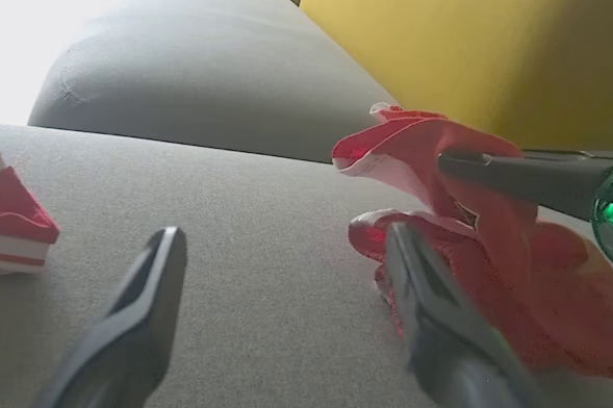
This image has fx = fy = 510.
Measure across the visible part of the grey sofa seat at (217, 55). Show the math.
True size ≈ 49.6 cm
Edges: (73, 37), (368, 75)
Apparent size = √((368 - 73)² + (75 - 37)²) = 297 px
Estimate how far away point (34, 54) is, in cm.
158.2
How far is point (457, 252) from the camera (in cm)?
28.9
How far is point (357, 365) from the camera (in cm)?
27.4
